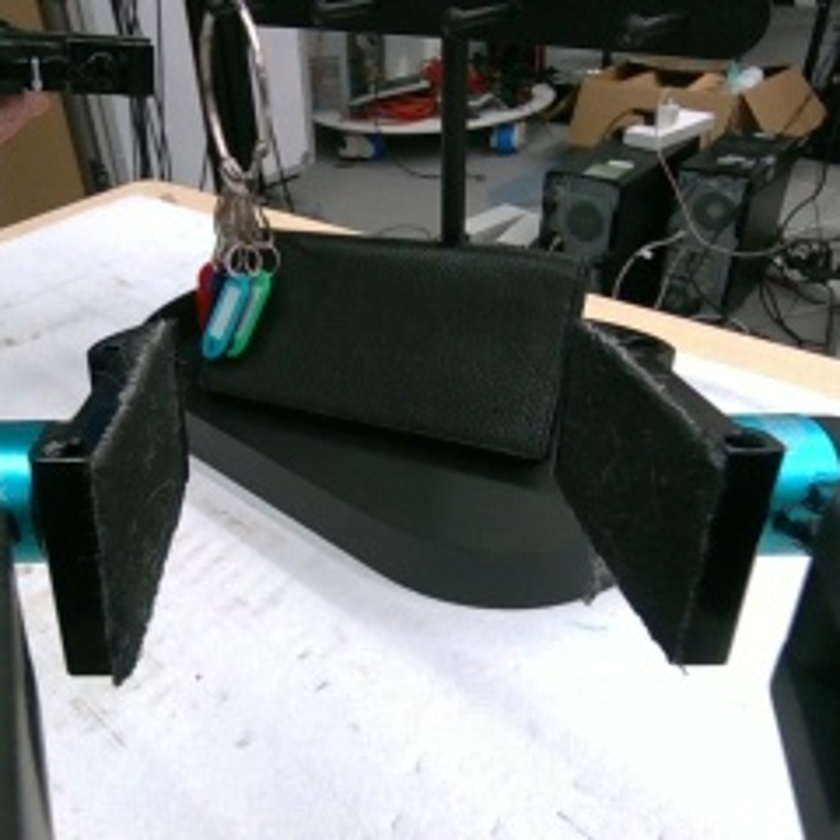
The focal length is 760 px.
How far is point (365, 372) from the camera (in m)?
0.371
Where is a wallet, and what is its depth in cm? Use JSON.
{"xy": [411, 330], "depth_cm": 36.2}
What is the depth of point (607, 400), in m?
0.098
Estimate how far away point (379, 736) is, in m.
0.245
